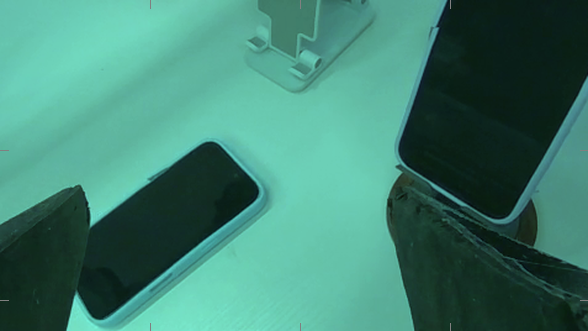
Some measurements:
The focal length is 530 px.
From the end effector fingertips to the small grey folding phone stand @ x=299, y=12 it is 11.2 in.
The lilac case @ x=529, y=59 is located 6.4 in from the end effector's fingertips.
